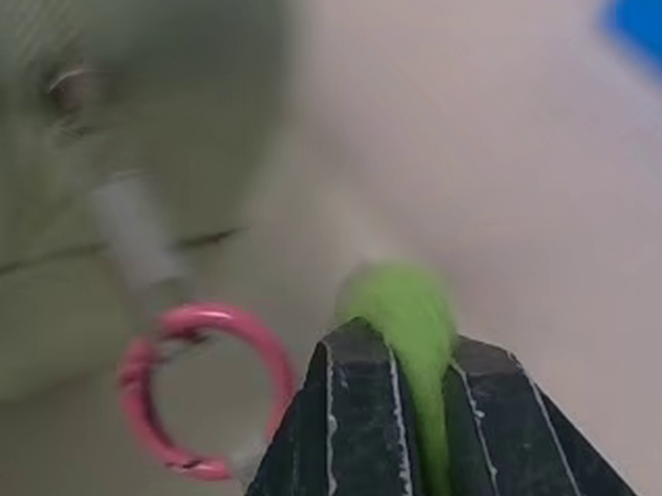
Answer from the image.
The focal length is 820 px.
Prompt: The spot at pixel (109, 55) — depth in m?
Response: 0.128 m

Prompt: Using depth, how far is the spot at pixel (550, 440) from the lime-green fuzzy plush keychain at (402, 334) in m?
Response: 0.020 m

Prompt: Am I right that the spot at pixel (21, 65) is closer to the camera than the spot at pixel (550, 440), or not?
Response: no

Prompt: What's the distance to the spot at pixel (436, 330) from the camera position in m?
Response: 0.086 m

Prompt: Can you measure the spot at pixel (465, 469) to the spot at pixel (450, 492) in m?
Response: 0.003 m

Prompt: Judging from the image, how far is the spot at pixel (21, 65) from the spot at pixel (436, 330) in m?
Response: 0.075 m

